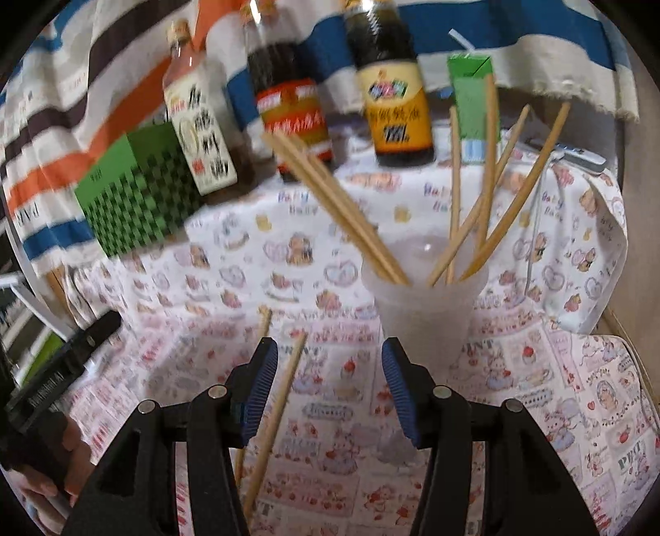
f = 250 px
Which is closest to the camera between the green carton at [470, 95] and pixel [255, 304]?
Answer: green carton at [470, 95]
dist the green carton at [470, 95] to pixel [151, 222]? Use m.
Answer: 0.353
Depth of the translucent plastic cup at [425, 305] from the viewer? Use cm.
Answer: 14.8
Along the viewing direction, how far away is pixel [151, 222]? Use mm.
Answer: 235
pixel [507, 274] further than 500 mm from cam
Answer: Nope.
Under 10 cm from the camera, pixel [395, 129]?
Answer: Nope.
